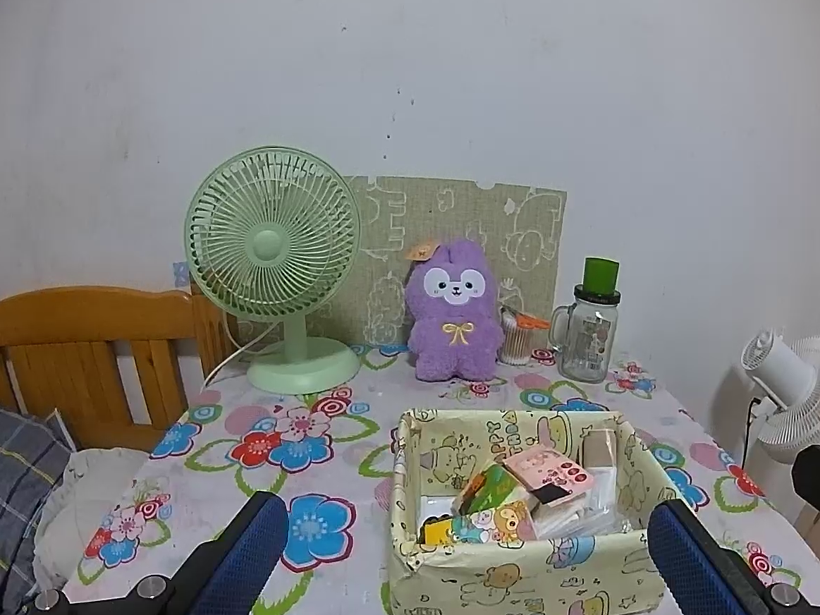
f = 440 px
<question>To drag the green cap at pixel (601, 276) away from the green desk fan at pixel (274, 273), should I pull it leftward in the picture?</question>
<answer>no</answer>
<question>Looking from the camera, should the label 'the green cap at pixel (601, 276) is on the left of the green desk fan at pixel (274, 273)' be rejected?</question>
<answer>yes</answer>
